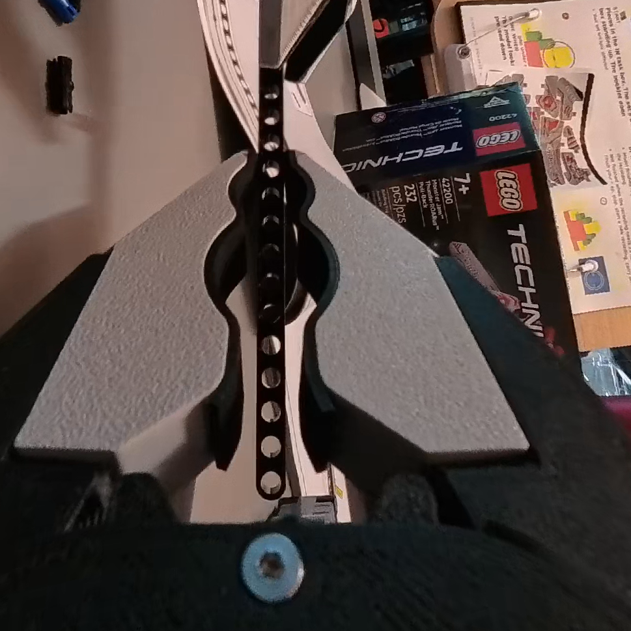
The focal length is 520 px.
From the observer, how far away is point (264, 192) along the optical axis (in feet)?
0.444

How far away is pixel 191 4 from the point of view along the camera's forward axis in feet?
0.668

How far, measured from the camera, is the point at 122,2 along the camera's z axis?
16.1 centimetres

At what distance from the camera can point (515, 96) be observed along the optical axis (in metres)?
0.362

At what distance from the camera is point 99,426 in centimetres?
6.9

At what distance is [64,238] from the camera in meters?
0.136

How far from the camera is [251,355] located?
0.238 meters
